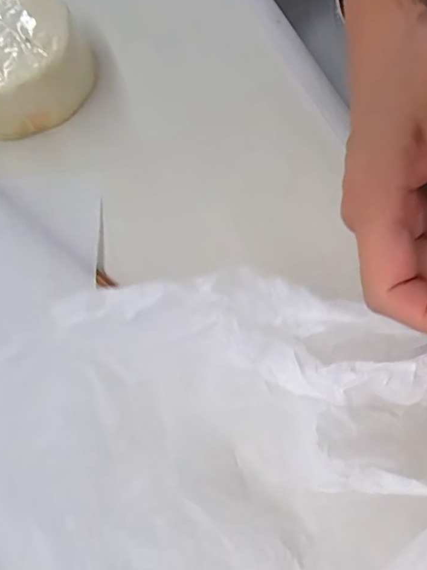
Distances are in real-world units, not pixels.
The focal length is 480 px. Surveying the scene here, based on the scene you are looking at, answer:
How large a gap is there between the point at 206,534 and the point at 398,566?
69 millimetres

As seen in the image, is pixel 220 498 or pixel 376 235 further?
pixel 220 498

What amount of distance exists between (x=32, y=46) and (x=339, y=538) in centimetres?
31.9

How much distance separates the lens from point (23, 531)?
169mm

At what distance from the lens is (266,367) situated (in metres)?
0.18

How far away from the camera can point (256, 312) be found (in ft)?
0.62

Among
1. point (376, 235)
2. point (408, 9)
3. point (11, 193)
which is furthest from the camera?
point (11, 193)

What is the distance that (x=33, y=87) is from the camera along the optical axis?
315 mm

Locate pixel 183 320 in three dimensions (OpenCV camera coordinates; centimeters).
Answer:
(-1.0, 1.5, 20.0)

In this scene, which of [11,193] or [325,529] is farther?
[11,193]

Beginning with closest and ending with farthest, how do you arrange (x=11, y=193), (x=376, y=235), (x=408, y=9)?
1. (x=376, y=235)
2. (x=408, y=9)
3. (x=11, y=193)

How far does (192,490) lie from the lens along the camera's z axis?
0.605 feet

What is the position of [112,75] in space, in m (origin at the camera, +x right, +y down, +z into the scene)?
(-0.063, -0.139, 0.345)

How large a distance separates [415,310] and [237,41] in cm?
27.0

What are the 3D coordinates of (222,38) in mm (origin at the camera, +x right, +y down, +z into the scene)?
(10, -174, 352)

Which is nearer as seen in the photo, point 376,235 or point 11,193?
point 376,235

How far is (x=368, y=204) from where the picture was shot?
16.5cm

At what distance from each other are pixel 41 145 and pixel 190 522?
25.2cm

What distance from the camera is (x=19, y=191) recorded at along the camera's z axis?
309mm

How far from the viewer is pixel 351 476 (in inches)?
6.55

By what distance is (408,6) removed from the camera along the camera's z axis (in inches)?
7.27

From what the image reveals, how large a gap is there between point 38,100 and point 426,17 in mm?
235
